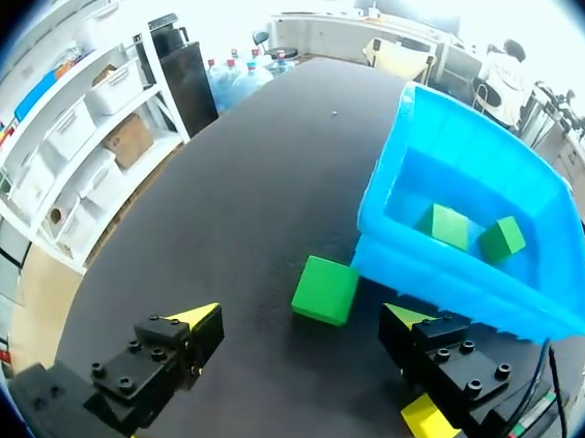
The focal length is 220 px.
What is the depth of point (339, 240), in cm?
15.5
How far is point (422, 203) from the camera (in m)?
0.17
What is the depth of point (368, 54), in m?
1.15
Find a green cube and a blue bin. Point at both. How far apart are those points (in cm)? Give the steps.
Green cube: at (324, 295), depth ≈ 10.8 cm
Blue bin: at (445, 155), depth ≈ 18.1 cm
Gap in the image plane ≈ 17.0 cm
Depth gap = 18.1 - 10.8 = 7.3 cm
Straight-line distance = sqrt(gap in the image plane^2 + depth gap^2) = sqrt(17.0^2 + 7.3^2) = 18.5 cm
